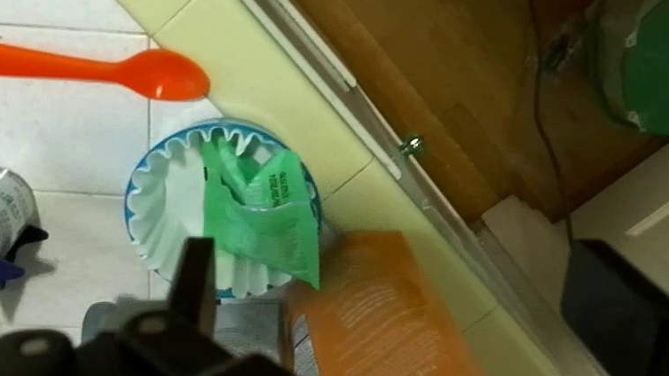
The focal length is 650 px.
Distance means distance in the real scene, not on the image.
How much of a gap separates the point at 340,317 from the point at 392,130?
1.102m

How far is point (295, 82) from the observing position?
1.351 ft

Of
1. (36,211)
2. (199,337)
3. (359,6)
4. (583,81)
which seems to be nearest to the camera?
(199,337)

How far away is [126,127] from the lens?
0.411 meters

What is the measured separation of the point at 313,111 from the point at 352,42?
0.990 metres

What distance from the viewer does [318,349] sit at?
39.6cm

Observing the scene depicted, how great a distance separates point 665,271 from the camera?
1292 mm

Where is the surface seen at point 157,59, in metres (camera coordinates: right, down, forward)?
(-0.108, -0.078, 0.390)

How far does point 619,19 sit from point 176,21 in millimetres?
1078

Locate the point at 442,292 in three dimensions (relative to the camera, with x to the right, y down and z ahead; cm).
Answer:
(7.8, 7.7, 49.0)

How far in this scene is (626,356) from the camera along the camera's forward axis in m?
0.140

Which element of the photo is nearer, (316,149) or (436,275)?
(316,149)

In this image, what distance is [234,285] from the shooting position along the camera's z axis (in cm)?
40.5

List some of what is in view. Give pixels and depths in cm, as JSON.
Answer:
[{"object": "white fluted liner", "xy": [159, 215], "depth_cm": 41.0}, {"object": "orange spoon", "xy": [79, 66], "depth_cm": 38.8}, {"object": "green packet", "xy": [270, 223], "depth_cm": 37.7}]

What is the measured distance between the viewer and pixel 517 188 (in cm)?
156.5

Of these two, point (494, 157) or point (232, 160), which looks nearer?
point (232, 160)

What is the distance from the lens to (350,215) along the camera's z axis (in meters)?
0.456

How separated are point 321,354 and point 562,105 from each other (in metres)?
1.243
